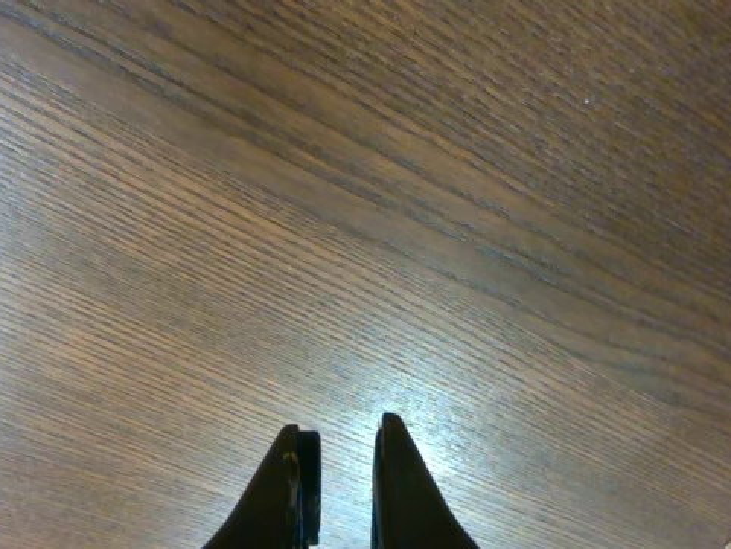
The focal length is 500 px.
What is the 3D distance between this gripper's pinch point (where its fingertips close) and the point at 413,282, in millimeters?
58

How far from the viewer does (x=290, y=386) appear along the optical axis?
0.149 metres

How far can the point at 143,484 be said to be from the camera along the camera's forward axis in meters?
0.160

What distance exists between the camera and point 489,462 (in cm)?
17.2

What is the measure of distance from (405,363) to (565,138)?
0.247ft

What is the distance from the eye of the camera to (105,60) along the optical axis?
0.350 ft

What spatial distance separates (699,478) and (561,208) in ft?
0.410

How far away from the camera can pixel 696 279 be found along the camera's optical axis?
0.490 ft

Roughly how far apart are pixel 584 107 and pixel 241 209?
0.289ft

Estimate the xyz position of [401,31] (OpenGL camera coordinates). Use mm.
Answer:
(8, 55, -112)

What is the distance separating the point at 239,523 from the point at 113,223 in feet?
0.291

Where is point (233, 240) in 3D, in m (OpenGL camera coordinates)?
(-0.035, 0.009, -0.128)

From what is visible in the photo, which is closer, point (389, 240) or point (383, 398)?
point (389, 240)

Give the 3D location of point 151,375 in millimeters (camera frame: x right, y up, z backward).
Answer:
(-64, -30, -143)

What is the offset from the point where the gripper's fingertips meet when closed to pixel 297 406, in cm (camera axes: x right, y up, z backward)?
(-1.3, -0.7, -5.8)

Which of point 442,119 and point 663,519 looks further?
point 663,519

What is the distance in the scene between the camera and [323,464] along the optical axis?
16.4 cm

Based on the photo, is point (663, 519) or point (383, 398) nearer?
point (383, 398)

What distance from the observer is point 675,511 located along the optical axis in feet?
0.632

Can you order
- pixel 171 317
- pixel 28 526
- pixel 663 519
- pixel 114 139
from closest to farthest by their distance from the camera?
pixel 114 139 < pixel 171 317 < pixel 28 526 < pixel 663 519

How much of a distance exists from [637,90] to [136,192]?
0.125 metres

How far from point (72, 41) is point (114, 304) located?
6.6 centimetres

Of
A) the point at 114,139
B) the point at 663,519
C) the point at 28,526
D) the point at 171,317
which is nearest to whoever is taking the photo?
the point at 114,139

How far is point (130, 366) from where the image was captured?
5.52 inches

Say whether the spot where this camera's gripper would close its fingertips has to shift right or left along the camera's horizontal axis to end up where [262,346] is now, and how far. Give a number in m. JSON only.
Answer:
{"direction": "left", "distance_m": 0.022}

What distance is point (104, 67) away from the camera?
0.107 meters

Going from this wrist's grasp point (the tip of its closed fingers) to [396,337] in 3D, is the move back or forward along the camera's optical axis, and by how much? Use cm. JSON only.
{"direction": "forward", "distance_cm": 5.1}
